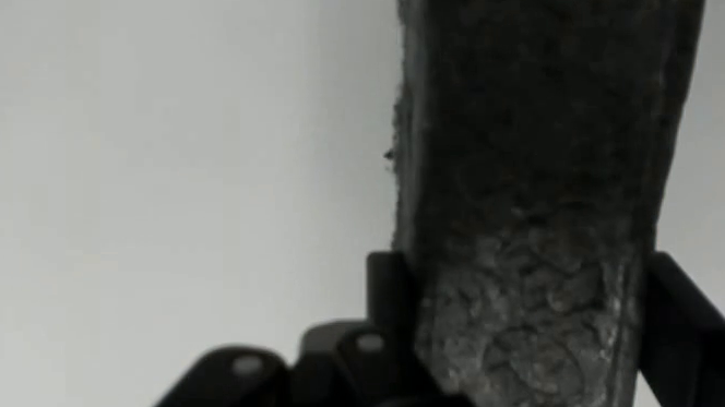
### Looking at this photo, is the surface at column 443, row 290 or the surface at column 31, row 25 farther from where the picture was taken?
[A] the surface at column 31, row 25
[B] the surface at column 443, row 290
[A]

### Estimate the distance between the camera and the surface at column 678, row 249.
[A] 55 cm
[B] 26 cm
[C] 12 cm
[B]

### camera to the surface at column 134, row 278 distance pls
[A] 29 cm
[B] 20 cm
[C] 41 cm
[A]

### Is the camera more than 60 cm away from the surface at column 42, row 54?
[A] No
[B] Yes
[A]

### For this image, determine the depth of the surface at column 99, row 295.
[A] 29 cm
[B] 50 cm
[A]

